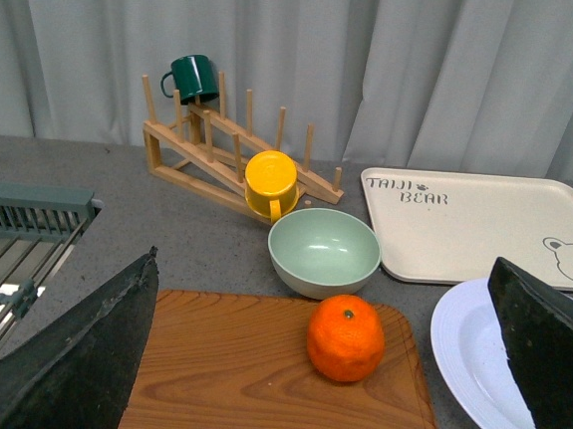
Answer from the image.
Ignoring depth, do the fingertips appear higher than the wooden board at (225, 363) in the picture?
yes
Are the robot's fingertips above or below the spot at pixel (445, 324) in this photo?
above
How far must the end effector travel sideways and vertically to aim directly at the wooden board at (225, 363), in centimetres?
6.7 cm left and 27.2 cm down
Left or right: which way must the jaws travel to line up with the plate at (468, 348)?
right
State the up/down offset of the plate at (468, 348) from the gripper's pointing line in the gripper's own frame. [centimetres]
27.9 cm down
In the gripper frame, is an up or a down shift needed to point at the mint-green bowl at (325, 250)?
down
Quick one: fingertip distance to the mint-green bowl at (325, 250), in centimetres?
43.8 cm
